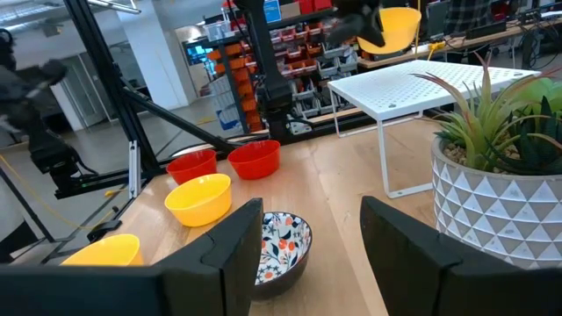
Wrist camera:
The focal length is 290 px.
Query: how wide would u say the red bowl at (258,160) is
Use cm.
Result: Just about 10.4 cm.
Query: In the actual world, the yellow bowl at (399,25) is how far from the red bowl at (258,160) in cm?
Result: Close to 36.8 cm.
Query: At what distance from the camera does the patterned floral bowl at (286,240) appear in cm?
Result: 34.2 cm or so.
